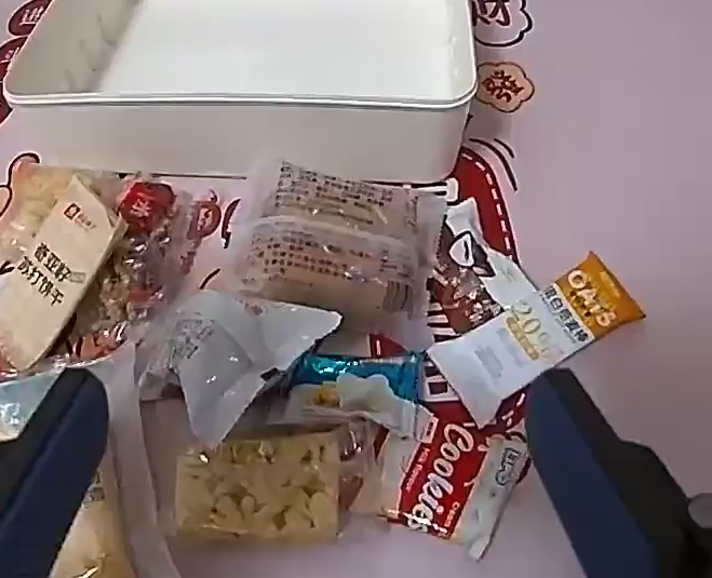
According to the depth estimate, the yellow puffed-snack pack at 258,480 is 32 centimeters from the camera.
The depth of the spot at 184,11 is 56 centimeters.
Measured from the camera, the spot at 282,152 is 42 centimeters away.
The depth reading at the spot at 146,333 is 38 centimeters.
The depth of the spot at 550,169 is 45 centimeters.
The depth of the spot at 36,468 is 9 centimeters.
